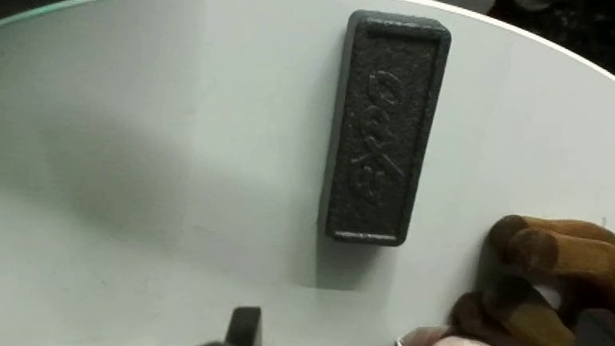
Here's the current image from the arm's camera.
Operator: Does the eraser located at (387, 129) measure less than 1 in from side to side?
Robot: no
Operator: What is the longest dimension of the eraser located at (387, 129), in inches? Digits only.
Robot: 5.1
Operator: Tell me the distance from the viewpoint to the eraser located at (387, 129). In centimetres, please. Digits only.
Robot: 32.9
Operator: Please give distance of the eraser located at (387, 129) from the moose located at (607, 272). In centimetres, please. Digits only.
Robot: 16.1
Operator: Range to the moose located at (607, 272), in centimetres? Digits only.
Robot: 35.4
